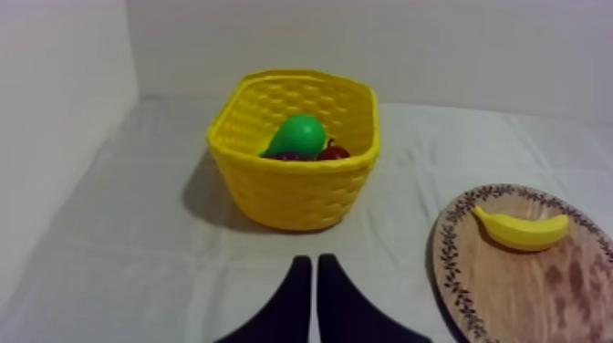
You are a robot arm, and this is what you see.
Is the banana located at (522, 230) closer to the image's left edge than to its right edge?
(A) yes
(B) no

B

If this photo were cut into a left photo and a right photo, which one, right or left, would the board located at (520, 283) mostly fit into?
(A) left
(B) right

B

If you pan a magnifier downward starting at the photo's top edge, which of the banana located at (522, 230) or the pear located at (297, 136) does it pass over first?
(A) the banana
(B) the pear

B

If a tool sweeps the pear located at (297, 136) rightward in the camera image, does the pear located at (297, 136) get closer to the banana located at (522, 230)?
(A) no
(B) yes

B

